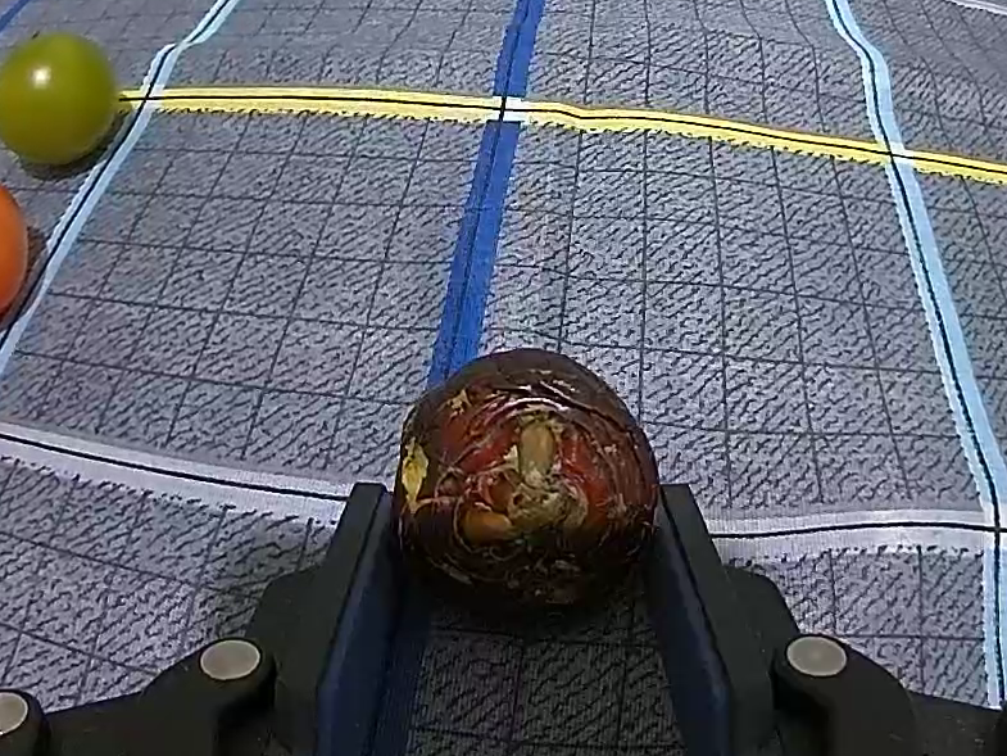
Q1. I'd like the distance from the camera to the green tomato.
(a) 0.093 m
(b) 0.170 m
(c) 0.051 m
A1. b

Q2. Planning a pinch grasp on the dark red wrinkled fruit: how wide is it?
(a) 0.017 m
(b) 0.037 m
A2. b

